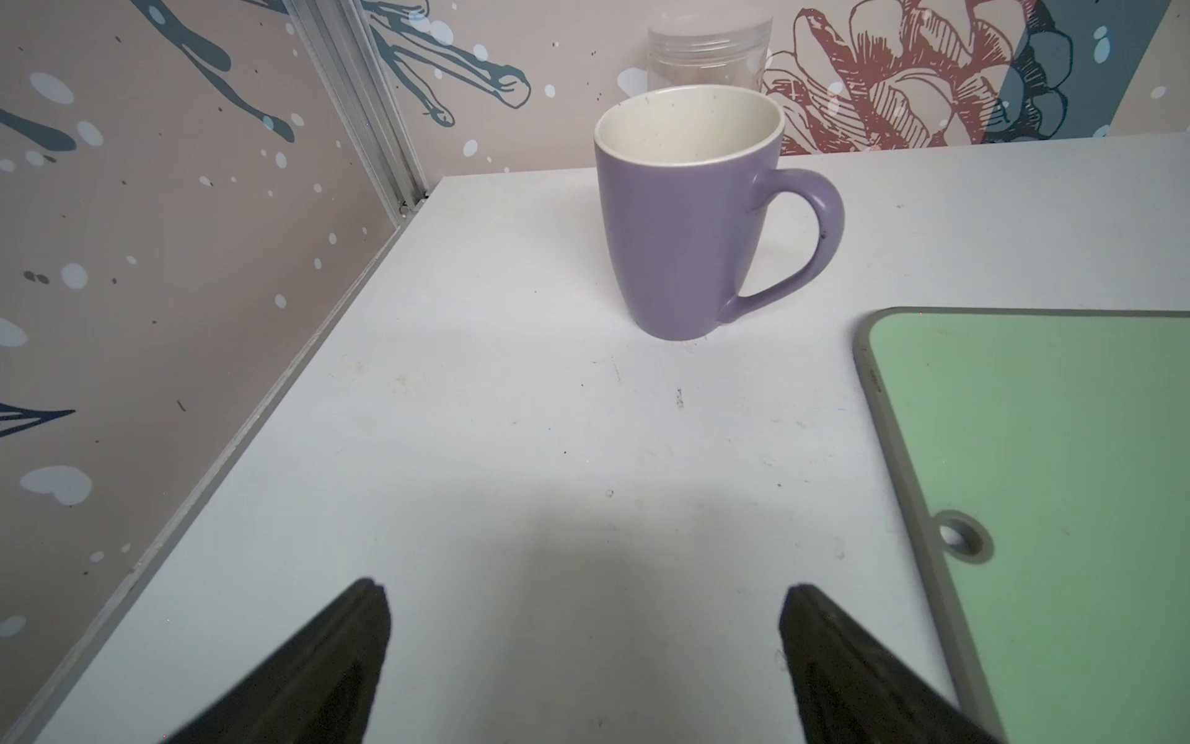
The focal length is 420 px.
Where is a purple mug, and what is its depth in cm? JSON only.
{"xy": [688, 146], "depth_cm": 22.1}
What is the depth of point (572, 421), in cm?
21.8
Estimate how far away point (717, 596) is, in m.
0.158
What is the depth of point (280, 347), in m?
0.339
